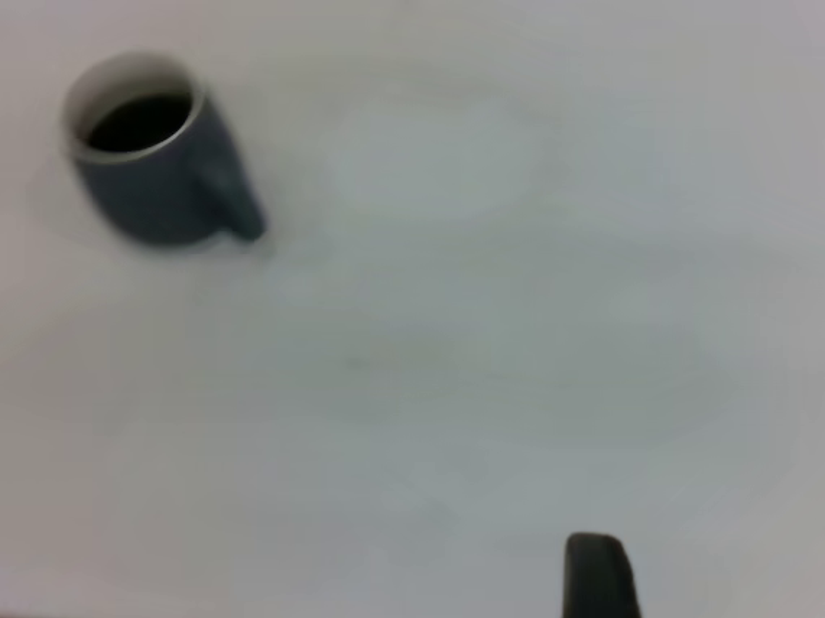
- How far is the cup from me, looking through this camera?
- ~49.5 cm.
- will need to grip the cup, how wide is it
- ~8.9 cm.
